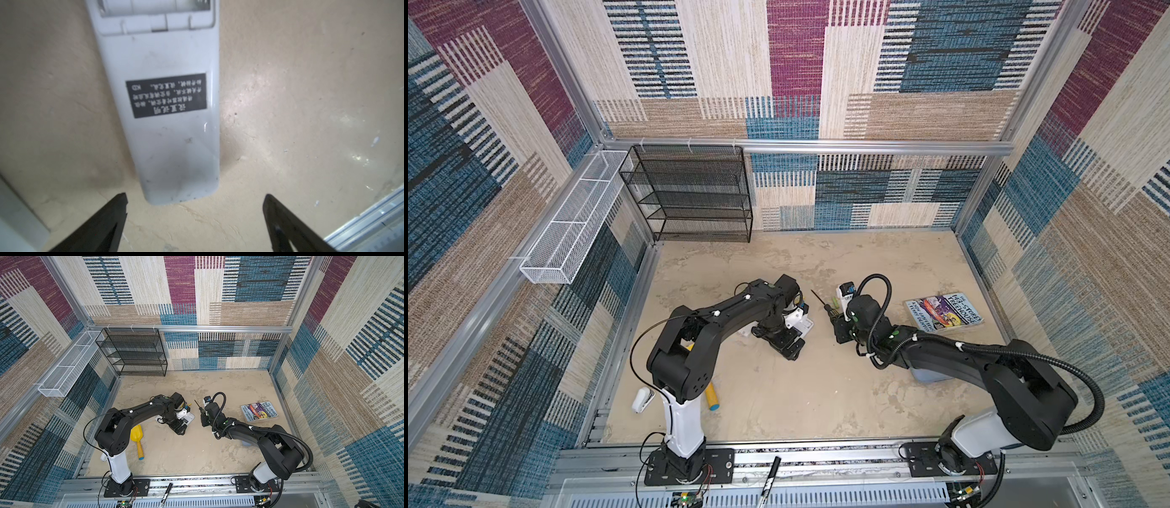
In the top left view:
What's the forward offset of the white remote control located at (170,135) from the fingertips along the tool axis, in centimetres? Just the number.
0.5
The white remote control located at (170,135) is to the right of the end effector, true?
no
